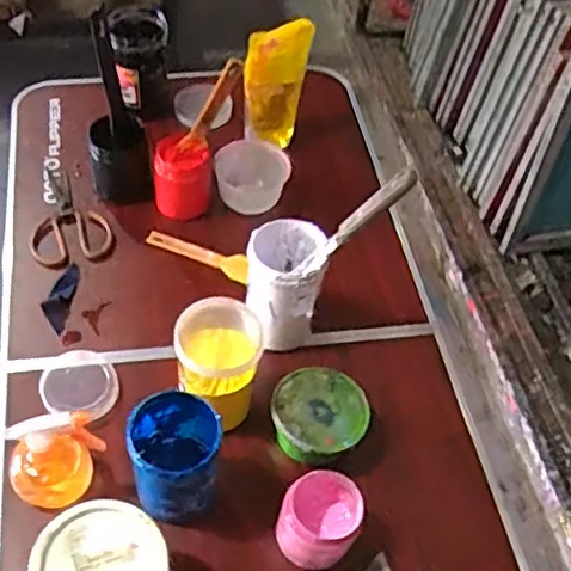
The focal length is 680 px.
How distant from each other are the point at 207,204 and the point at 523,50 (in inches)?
43.30

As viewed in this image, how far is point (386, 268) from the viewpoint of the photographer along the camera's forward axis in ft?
3.046

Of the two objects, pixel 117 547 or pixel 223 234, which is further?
pixel 223 234

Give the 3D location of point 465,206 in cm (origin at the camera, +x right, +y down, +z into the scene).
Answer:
(48.8, -20.9, 199.9)

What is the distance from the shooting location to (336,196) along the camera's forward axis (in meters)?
1.148

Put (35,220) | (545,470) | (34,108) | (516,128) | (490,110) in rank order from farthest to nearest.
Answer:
1. (490,110)
2. (516,128)
3. (545,470)
4. (34,108)
5. (35,220)

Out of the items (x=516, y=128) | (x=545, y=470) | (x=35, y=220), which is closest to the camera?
(x=35, y=220)

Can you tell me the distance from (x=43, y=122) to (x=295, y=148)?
16.59 inches

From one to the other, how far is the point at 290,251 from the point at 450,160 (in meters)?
1.334

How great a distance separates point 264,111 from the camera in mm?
1130

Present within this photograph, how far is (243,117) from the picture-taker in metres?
1.173

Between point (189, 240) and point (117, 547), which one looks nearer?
point (117, 547)

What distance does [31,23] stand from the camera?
6.813 feet

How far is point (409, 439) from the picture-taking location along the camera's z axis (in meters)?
0.862

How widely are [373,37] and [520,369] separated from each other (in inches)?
50.01

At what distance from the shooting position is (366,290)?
944mm

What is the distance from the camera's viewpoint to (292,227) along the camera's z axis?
0.863 metres

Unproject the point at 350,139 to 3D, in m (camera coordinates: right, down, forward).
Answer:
(0.101, -0.233, 1.171)

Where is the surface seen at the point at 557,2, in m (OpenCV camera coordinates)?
(0.594, -0.616, 1.692)

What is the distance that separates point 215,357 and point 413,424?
271 mm

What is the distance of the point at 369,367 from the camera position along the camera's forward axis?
918mm

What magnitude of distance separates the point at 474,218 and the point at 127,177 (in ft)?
3.762

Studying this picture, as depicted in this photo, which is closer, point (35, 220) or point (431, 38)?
point (35, 220)
